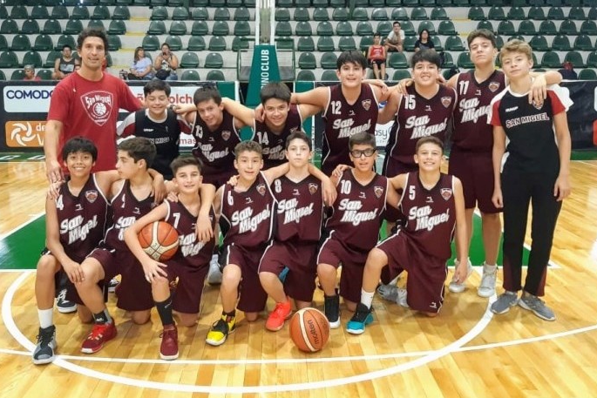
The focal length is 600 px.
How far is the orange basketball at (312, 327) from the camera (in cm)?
316.8
